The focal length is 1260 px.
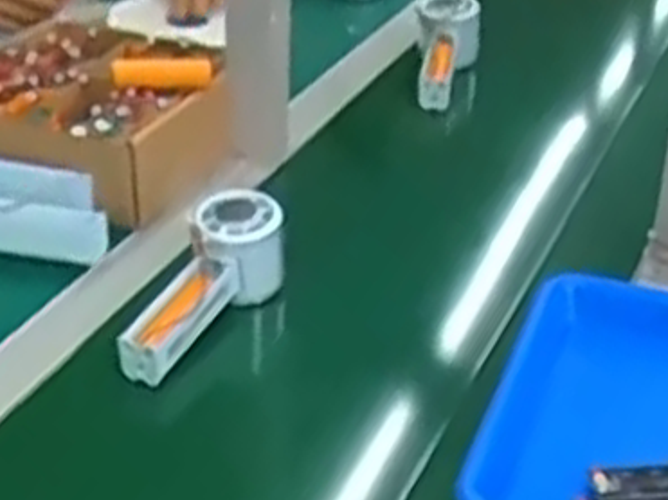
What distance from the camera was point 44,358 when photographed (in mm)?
729

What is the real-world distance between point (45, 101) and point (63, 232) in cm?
12.6

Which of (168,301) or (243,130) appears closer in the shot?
(168,301)

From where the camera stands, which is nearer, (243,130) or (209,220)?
(209,220)

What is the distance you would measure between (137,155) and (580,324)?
333mm

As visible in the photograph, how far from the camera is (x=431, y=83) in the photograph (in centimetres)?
110.7

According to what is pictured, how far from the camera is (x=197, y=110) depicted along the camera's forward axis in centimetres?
94.5

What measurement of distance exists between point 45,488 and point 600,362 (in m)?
0.399

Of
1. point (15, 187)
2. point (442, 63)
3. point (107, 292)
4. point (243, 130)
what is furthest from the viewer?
point (442, 63)

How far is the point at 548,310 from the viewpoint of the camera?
81.3 cm

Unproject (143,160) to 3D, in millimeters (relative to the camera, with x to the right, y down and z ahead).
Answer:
(-137, -64, 915)

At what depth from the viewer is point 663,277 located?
0.897m

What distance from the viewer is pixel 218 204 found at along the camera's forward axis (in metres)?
0.833

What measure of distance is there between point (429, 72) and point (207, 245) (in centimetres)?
38.7

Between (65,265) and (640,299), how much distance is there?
15.17 inches

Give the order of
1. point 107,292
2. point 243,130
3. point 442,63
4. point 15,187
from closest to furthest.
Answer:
point 107,292 < point 15,187 < point 243,130 < point 442,63

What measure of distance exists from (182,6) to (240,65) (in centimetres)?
28.8

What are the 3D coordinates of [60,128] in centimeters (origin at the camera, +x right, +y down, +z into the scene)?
(-19.4, -8.7, 90.9)

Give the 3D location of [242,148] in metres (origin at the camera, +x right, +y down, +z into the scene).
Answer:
(-0.072, -0.080, 0.993)

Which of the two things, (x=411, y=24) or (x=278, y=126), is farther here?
(x=411, y=24)

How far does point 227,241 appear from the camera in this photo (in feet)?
2.673

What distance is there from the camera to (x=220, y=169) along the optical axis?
99.9 centimetres

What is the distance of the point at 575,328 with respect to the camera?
2.664ft
